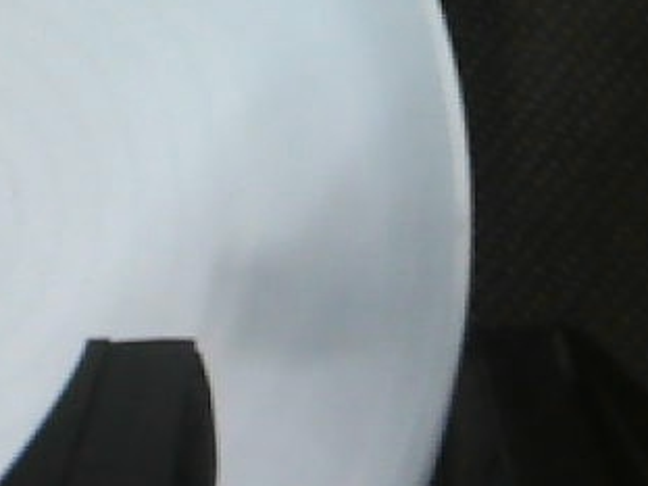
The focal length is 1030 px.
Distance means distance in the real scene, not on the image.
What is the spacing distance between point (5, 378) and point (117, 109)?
0.047 m

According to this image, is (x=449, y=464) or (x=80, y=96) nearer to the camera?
(x=449, y=464)

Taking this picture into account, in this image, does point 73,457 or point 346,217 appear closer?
point 73,457

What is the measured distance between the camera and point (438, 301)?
128mm

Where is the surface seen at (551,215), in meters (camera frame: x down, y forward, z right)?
(-0.004, 0.150, 0.033)

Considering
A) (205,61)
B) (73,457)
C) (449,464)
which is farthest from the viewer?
(205,61)

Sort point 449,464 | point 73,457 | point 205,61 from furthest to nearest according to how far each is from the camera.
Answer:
point 205,61
point 449,464
point 73,457

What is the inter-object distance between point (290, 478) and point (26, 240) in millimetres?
63

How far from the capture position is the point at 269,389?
0.152m

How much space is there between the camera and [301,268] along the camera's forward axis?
0.150 meters

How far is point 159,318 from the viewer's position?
17.3 cm

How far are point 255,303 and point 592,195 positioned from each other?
0.057 metres

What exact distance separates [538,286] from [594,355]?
0.047 m

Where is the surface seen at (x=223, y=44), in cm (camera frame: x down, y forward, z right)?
(-3.0, 15.5, -1.5)

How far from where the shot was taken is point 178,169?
0.515 feet

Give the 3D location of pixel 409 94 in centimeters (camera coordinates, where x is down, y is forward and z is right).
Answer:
(-1.9, 13.4, 1.1)

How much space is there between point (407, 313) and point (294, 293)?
0.070 feet

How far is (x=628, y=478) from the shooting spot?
8.4 cm

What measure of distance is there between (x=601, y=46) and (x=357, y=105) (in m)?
0.047

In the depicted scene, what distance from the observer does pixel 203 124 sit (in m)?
0.157

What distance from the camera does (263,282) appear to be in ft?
0.497

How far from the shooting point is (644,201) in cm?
16.3

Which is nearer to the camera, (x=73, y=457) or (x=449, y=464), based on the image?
(x=73, y=457)
